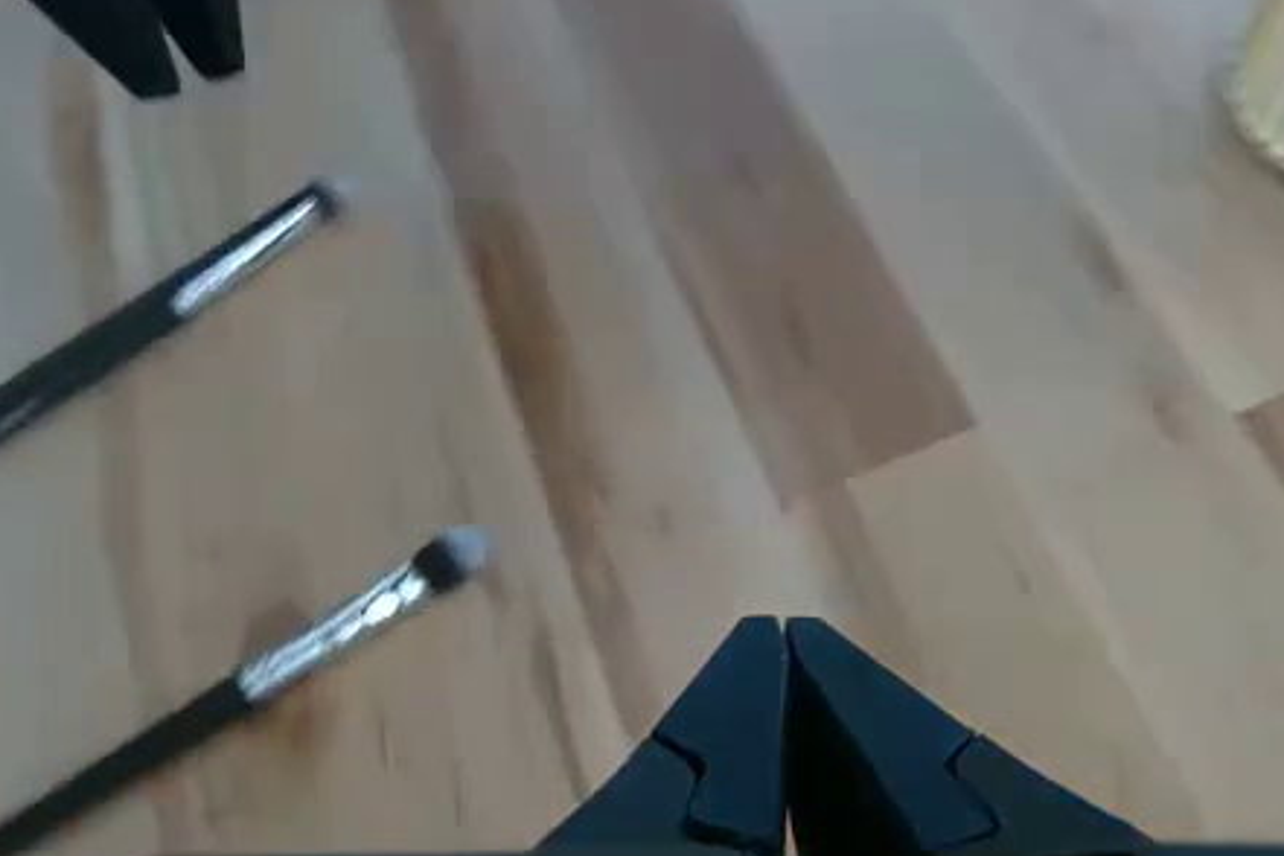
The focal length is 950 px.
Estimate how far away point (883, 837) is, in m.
0.067
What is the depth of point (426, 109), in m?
0.249
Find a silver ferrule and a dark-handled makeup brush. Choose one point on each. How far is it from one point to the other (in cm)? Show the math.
Silver ferrule: pixel (400, 592), depth ≈ 19.5 cm
Dark-handled makeup brush: pixel (449, 560), depth ≈ 19.4 cm
Difference across the image ≈ 1.3 cm
Depth difference = 19.5 − 19.4 = 0.1 cm
Straight-line distance = √(difference across the image² + depth difference²) = √(1.3² + 0.1²) = 1.3 cm
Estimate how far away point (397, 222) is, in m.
0.236
